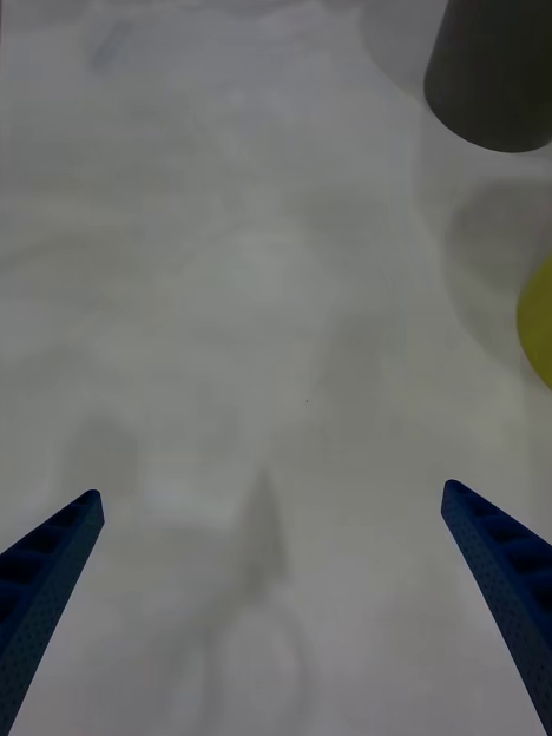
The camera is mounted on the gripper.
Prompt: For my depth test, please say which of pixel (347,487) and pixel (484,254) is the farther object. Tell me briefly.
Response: Pixel (484,254) is farther.

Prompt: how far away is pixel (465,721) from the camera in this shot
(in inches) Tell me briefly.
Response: 11.4 inches.

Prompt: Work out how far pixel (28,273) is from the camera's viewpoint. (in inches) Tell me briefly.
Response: Maybe 14.1 inches.

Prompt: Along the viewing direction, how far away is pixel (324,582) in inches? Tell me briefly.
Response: Depth: 12.0 inches.

